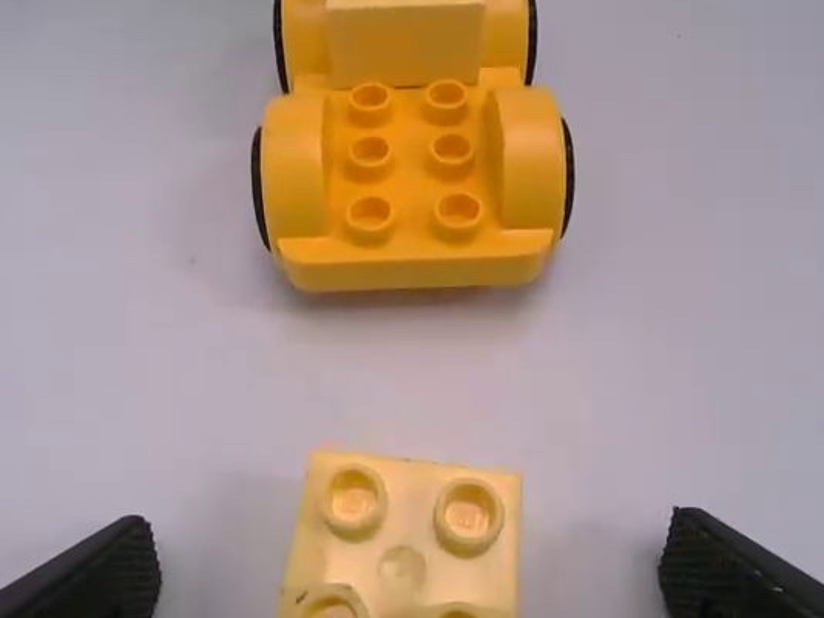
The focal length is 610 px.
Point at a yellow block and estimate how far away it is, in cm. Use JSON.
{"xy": [400, 592], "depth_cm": 8.1}
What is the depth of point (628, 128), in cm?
15.4
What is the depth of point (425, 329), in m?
0.125
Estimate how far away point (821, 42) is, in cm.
17.1
